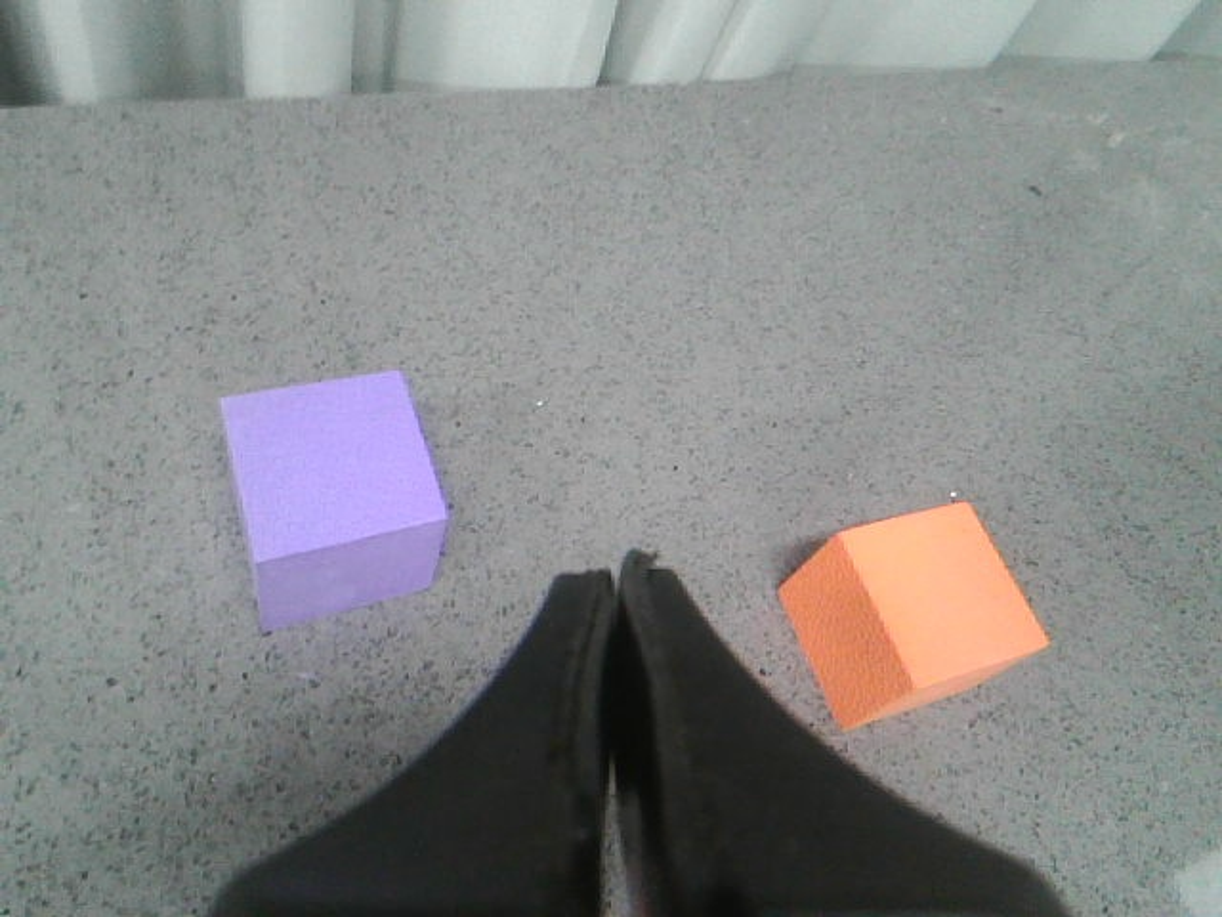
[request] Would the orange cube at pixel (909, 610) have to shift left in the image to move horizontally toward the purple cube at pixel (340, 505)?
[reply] yes
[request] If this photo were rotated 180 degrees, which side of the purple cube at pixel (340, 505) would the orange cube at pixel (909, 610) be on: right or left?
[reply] left
